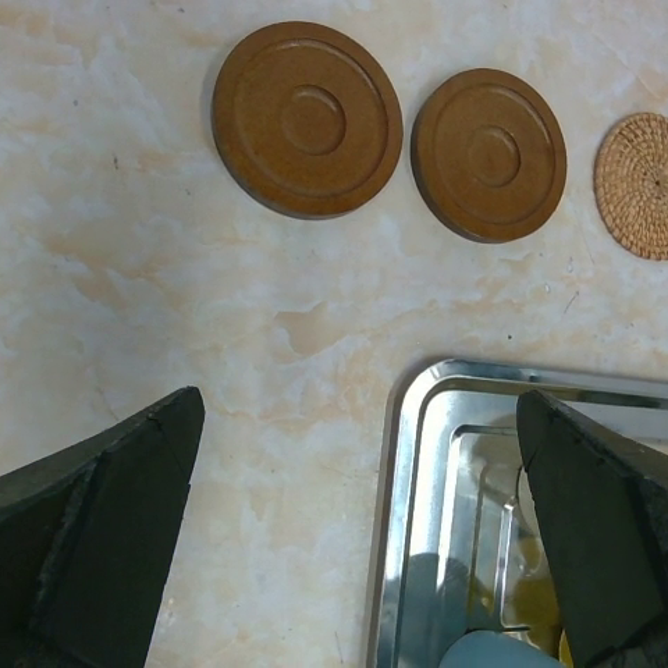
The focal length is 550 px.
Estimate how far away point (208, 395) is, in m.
0.294
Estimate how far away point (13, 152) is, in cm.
26.5
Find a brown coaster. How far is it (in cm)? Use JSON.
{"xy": [308, 114], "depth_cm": 30.6}
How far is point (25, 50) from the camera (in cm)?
26.8
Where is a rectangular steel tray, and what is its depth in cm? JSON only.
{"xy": [455, 560], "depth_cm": 34.0}
